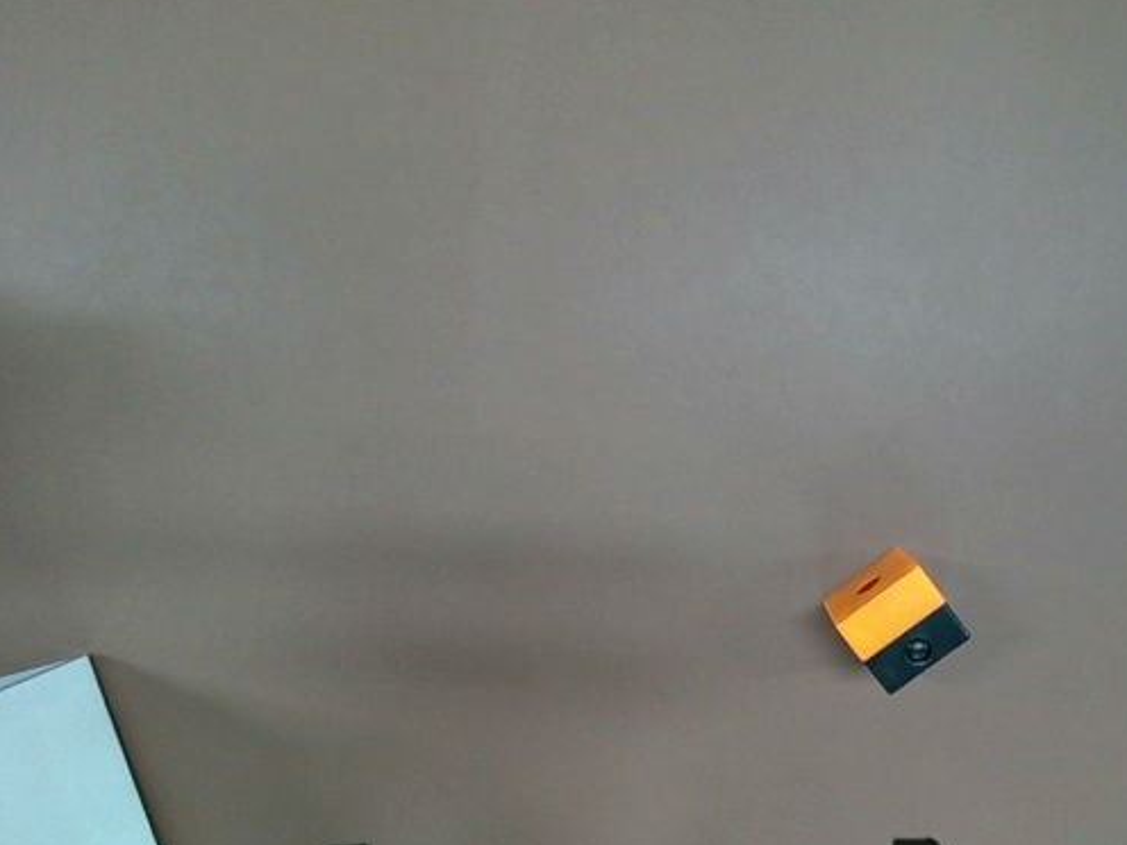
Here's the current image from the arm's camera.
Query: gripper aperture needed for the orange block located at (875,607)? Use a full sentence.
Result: Measured across, the orange block located at (875,607) comes to 7.1cm.
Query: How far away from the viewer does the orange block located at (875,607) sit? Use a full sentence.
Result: The estimated depth of the orange block located at (875,607) from the camera is 61.3cm.
